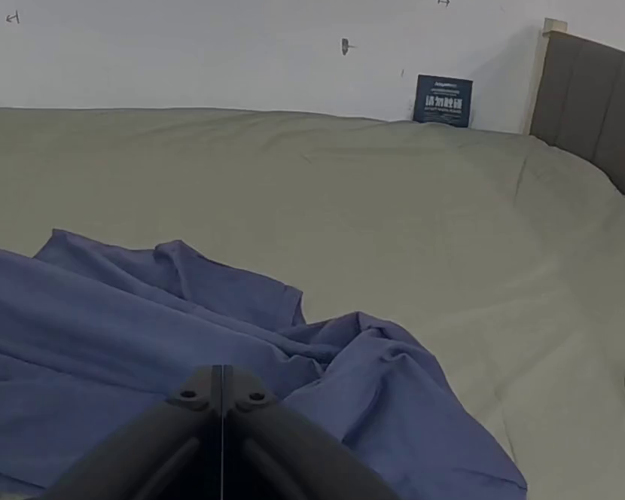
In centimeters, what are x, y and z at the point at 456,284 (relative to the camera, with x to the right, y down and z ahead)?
(18.8, 4.7, 54.4)

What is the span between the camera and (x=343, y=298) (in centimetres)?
50.5

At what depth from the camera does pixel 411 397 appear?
302 mm

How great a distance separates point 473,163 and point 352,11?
51.8 cm

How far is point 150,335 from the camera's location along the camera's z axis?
1.218ft

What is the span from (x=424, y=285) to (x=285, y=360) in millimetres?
246

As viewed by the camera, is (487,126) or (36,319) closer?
(36,319)

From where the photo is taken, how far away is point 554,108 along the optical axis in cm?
101.8

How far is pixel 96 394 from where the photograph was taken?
0.34 m

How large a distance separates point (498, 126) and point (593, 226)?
0.67m

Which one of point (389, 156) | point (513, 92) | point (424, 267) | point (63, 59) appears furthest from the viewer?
point (513, 92)

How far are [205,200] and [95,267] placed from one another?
24.1 cm

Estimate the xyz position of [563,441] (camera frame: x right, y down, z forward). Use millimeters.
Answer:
(254, 194, 362)

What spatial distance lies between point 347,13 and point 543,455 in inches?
41.82

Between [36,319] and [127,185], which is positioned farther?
[127,185]

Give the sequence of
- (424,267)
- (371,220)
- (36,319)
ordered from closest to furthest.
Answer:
(36,319) < (424,267) < (371,220)

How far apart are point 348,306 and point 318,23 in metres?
0.85

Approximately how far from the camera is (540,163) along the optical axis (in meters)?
0.92

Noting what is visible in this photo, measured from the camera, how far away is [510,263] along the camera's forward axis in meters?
0.58

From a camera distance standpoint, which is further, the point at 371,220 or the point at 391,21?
the point at 391,21

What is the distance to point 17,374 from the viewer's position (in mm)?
328

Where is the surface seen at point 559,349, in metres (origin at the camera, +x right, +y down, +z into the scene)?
(0.297, 0.124, 0.460)

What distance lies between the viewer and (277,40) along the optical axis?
104.3cm
